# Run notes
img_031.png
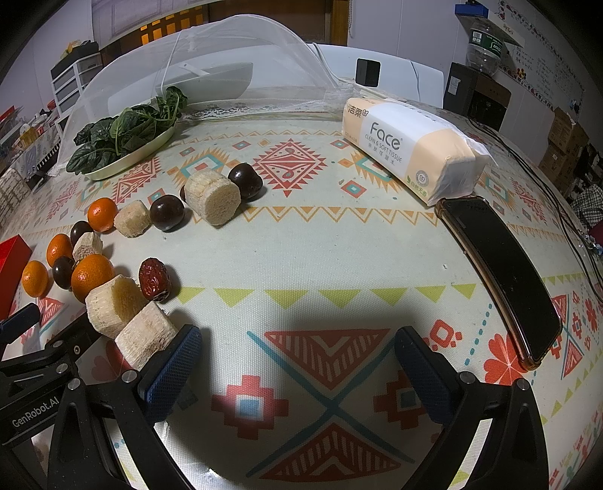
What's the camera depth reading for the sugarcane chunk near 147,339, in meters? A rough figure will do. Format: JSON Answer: {"answer_m": 0.09}
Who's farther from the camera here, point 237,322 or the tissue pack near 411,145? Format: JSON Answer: {"answer": "tissue pack near 411,145"}
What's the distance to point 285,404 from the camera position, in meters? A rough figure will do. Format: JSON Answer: {"answer_m": 0.09}
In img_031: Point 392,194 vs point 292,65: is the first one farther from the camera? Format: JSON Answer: {"answer": false}
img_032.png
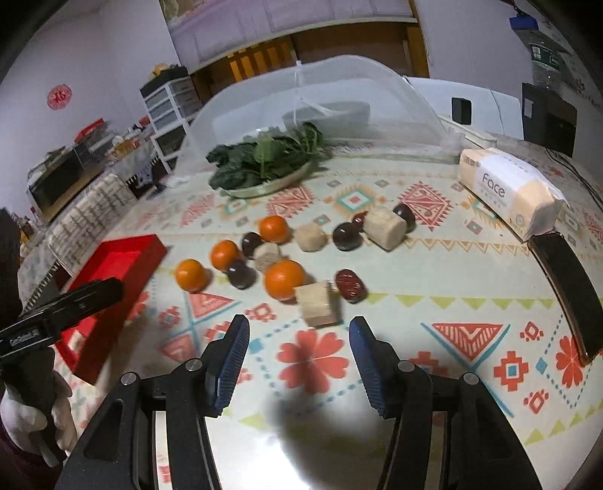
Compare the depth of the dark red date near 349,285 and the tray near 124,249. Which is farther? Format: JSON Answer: {"answer": "tray"}
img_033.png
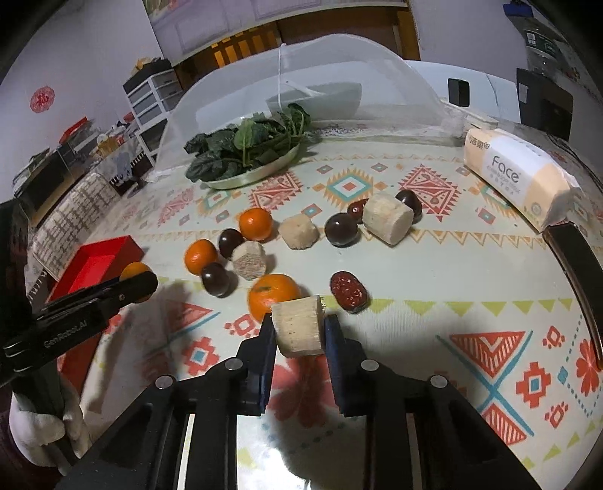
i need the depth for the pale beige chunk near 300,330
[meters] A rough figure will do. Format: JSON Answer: {"answer_m": 0.11}
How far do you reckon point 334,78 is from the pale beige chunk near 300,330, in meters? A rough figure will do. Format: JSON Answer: {"answer_m": 0.43}
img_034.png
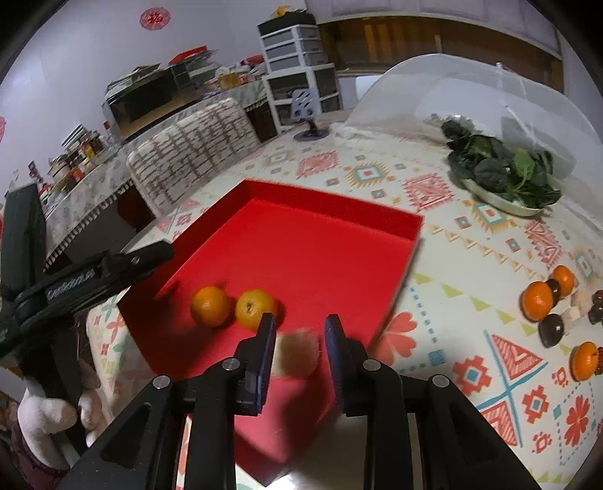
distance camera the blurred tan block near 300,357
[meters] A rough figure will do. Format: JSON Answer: {"answer_m": 0.14}
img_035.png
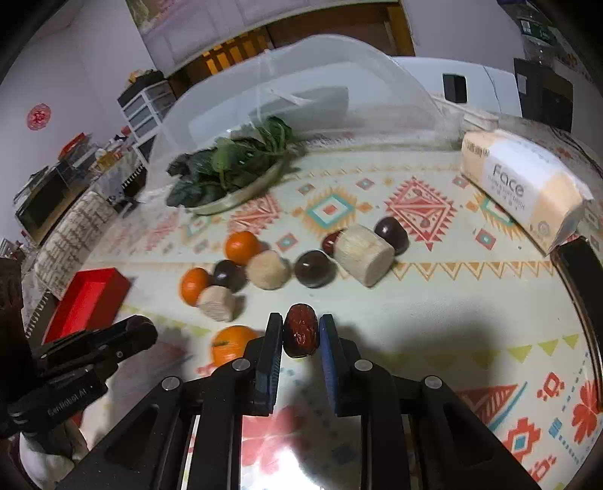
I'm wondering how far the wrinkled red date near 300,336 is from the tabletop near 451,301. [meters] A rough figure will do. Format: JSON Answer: {"answer_m": 0.11}
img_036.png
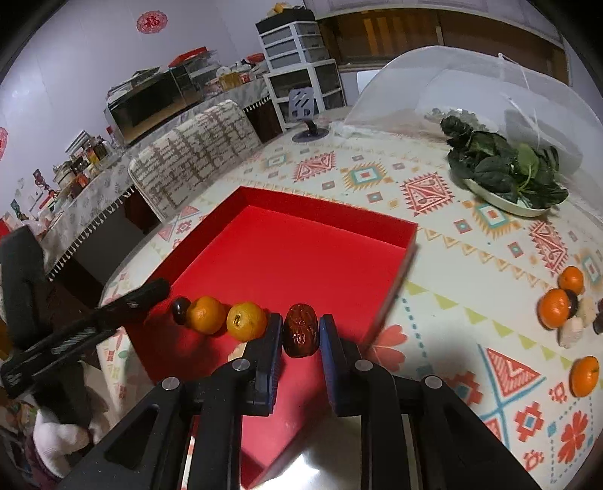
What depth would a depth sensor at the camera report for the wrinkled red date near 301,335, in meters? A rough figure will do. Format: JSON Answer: {"answer_m": 0.11}
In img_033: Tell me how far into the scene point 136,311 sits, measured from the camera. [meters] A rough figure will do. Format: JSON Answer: {"answer_m": 0.20}
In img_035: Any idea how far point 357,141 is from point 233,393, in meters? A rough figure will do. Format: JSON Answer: {"answer_m": 0.34}
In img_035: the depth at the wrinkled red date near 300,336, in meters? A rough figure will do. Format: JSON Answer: {"answer_m": 0.11}
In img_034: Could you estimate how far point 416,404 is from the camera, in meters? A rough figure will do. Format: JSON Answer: {"answer_m": 0.06}
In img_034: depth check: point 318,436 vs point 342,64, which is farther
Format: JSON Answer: {"answer": "point 342,64"}
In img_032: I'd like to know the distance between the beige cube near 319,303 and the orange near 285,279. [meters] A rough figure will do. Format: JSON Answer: {"answer_m": 0.04}
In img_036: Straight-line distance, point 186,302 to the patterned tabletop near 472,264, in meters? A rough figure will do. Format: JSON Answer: {"answer_m": 0.28}
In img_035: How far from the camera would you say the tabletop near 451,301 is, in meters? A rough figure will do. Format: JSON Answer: {"answer_m": 0.13}
